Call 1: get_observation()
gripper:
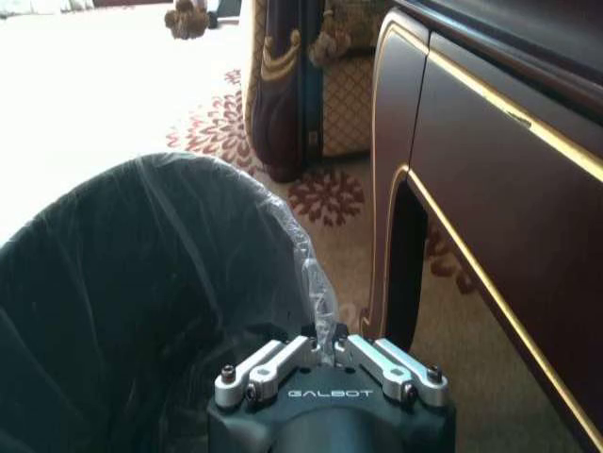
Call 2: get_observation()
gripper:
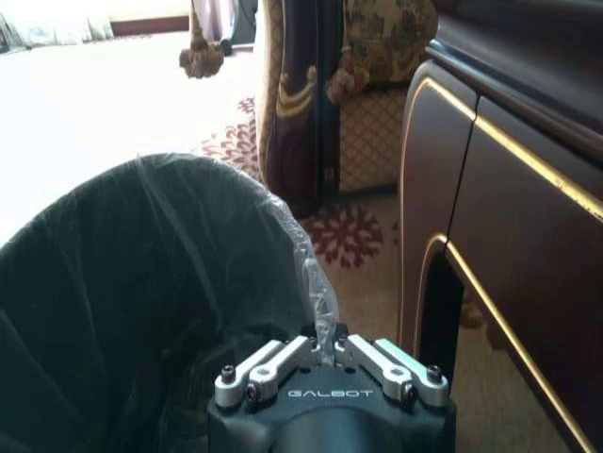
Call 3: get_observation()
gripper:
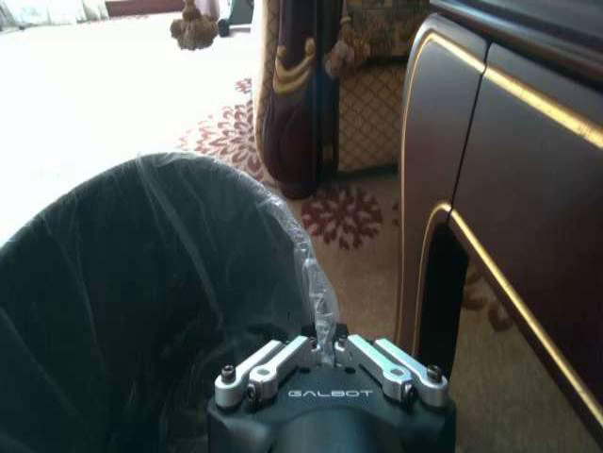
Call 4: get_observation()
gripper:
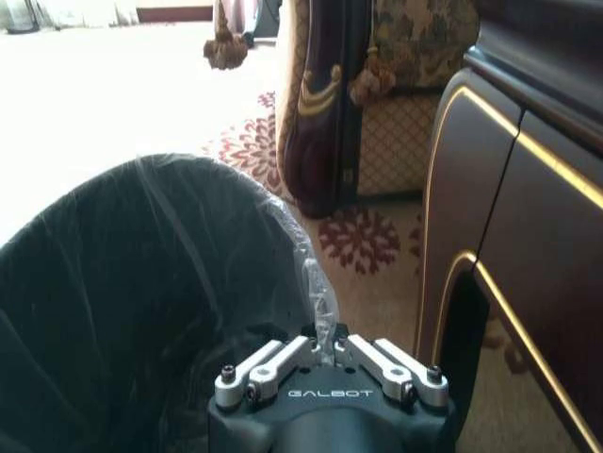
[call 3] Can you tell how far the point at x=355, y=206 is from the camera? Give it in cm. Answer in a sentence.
It's about 82.5 centimeters away.
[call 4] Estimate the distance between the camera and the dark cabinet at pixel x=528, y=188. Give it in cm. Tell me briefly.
Estimated at 21.2 centimeters.
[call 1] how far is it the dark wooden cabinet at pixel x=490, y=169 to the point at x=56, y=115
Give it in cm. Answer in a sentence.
My estimate is 155.5 centimeters.
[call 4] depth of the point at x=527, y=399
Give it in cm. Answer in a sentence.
It's 52.4 centimeters away.
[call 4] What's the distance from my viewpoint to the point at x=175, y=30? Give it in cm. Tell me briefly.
Close to 250.8 centimeters.
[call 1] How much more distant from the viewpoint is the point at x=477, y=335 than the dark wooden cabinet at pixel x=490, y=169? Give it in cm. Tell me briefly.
Approximately 34.9 centimeters.
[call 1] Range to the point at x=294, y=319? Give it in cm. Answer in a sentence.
It's roughly 23.1 centimeters from the lens.
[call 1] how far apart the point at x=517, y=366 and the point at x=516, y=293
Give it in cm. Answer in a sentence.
It comes to 41.4 centimeters.
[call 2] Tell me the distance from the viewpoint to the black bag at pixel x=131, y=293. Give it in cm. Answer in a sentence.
It's 25.1 centimeters away.
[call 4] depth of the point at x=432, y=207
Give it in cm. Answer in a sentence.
Its depth is about 33.2 centimeters.
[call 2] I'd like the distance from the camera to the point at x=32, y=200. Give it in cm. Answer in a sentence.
Its depth is about 100.0 centimeters.
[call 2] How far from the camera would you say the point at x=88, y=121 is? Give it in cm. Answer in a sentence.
Its depth is about 140.9 centimeters.
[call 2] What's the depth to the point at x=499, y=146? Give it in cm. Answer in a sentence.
The depth is 21.3 centimeters.
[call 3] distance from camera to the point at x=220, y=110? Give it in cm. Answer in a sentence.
The point at x=220, y=110 sits about 126.4 centimeters away.
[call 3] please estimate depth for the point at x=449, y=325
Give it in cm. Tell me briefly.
Looks like 35.5 centimeters.
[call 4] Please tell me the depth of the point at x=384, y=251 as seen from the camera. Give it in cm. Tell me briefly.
77.6 centimeters.
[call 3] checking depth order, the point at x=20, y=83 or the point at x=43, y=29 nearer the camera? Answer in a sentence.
It's the point at x=20, y=83.
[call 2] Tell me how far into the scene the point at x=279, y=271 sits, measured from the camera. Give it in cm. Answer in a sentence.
The camera is 23.0 centimeters from the point at x=279, y=271.
